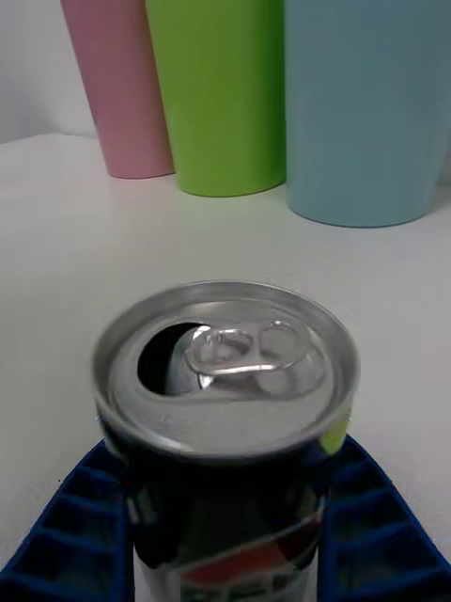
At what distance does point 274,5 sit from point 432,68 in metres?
0.167

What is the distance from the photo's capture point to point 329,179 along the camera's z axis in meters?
0.335

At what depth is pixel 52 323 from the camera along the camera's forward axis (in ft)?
0.855

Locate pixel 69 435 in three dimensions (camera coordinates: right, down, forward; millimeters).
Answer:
(-75, 65, 182)

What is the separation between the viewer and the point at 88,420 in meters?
0.188

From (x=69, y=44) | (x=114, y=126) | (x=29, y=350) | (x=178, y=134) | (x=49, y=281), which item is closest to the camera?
(x=29, y=350)

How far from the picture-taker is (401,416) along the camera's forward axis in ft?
0.573

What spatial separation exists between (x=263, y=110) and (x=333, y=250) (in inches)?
7.46

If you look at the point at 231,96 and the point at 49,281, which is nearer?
the point at 49,281

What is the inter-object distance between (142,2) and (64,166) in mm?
302

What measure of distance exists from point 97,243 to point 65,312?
11.7 cm

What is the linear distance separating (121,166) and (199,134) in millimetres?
174

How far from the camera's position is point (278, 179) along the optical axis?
1.484 feet

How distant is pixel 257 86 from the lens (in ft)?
1.246

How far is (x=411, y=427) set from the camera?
16.9 cm

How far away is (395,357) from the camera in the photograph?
0.206 metres

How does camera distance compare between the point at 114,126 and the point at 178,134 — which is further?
the point at 114,126

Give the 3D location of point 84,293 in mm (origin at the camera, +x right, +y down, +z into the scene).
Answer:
(-108, -8, 290)

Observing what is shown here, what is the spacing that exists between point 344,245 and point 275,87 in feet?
0.645

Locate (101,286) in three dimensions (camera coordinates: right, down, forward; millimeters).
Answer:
(-96, -14, 296)

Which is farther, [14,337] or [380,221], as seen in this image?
[380,221]

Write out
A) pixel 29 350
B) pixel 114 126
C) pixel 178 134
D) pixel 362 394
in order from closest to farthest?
pixel 362 394
pixel 29 350
pixel 178 134
pixel 114 126

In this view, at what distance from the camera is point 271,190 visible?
0.450 metres
